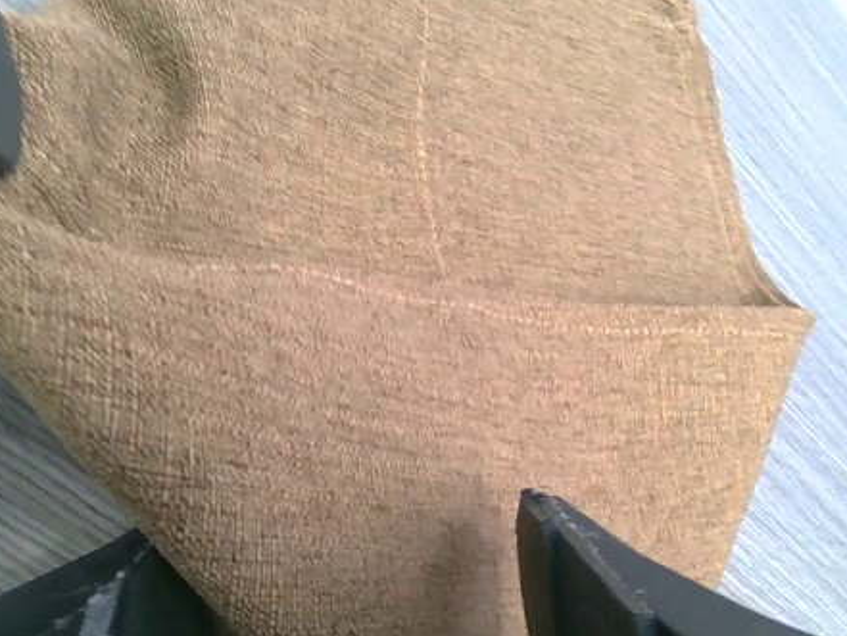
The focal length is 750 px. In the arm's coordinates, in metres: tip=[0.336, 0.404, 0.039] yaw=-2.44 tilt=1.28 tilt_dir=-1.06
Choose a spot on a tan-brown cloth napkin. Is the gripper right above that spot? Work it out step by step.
Tan-brown cloth napkin: pixel (354, 254)
Going straight down, the gripper lands at: (374, 516)
Error right in the picture ≈ -0.002 m
Error up in the picture ≈ 0.064 m
Picture right, in the arm's axes = (cos(yaw), sin(yaw)) = (cos(-2.44), sin(-2.44)) = (-0.764, -0.645)
Picture up, in the arm's axes = (-sin(yaw), cos(yaw)) = (0.645, -0.764)
Move = error right × picture right + error up × picture up = -0.002 × (-0.764, -0.645) + 0.064 × (0.645, -0.764) = (0.043, -0.048) m
Target = tip + move = (0.336, 0.404) + (0.043, -0.048) = (0.379, 0.356) m
Length of the move = √(0.043² + (-0.048)²) = 0.064 m
Lined up (within 0.02 m)? 0.064 ≥ 0.02, so no
